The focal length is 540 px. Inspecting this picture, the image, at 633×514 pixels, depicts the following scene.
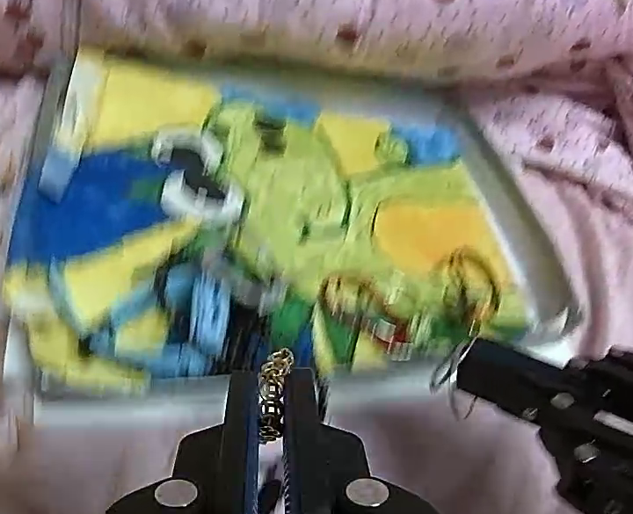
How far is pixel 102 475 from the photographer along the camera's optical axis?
8.83 inches

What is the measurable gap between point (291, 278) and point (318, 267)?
2.1 centimetres

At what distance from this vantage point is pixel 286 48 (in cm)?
36.9

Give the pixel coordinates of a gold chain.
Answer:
[274,373]

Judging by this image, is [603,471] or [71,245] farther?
[71,245]

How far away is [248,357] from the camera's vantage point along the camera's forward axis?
25.2 centimetres

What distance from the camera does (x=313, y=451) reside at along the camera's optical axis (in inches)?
3.71

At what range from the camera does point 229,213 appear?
348 millimetres

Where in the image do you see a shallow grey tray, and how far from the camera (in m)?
[528,233], 0.406 m

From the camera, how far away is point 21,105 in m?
0.340

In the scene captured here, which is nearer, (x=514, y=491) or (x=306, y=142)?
(x=514, y=491)

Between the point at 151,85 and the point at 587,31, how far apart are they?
0.345 meters

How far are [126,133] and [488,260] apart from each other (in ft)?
0.932

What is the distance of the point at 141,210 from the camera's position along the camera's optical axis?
32.6cm

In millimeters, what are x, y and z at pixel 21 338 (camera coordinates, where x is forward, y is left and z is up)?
(253, 155, -44)

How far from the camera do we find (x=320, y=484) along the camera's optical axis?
3.33 inches

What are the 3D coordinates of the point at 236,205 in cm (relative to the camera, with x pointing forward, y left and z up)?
(35.5, 5.3, 3.4)

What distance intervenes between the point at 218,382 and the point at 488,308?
208 mm

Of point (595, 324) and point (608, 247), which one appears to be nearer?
point (595, 324)
